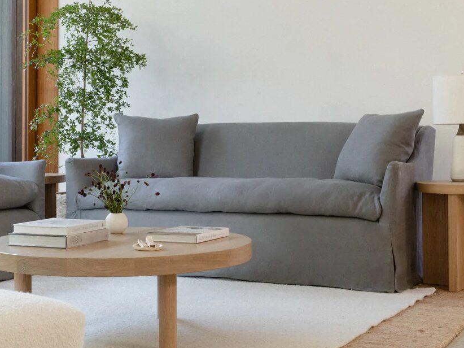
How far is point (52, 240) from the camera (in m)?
3.283
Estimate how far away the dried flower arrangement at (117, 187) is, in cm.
367.0
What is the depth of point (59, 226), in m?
3.312
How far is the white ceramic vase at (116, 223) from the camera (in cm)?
363.7
